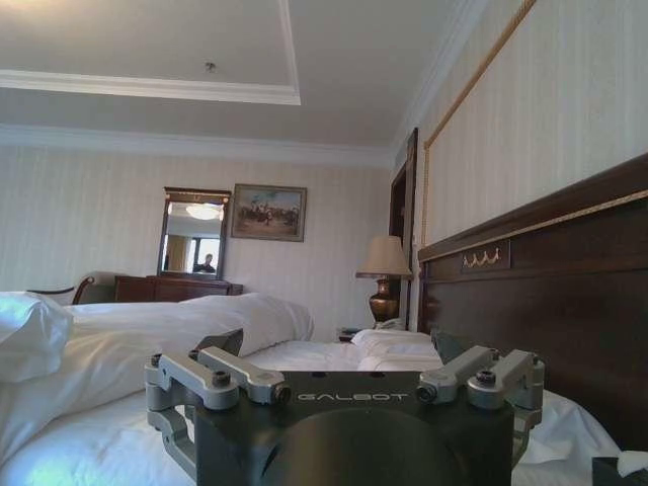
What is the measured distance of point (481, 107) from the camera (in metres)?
1.80

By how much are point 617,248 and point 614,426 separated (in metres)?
0.37

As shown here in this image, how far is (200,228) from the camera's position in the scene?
428.3cm

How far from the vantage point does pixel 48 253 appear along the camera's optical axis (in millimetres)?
4284

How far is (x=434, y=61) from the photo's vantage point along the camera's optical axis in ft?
8.59

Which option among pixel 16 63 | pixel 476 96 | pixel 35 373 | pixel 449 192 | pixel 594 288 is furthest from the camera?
pixel 16 63

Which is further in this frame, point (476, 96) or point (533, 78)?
point (476, 96)

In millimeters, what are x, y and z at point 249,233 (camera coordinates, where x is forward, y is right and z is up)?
(4292, -755, 130)

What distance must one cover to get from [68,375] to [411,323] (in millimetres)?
2371

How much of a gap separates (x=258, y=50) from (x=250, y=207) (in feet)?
5.81

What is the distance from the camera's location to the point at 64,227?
4.32 metres

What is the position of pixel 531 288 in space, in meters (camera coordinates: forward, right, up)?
(1.187, 0.636, -0.129)

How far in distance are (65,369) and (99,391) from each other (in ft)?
0.30

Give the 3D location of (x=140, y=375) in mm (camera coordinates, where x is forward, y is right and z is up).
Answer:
(993, -452, -327)

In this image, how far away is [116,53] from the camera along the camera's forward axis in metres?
3.05

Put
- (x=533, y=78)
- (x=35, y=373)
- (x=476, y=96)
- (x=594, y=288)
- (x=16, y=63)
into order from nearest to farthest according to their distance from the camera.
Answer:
(x=35, y=373)
(x=594, y=288)
(x=533, y=78)
(x=476, y=96)
(x=16, y=63)

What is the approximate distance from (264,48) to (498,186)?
2.10 metres

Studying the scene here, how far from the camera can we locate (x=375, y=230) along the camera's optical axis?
14.001 ft

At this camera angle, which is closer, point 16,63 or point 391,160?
point 16,63

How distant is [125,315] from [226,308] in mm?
477

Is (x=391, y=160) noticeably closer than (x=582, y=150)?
No

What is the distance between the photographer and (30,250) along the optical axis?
14.070 ft

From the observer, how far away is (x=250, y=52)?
294.1 cm
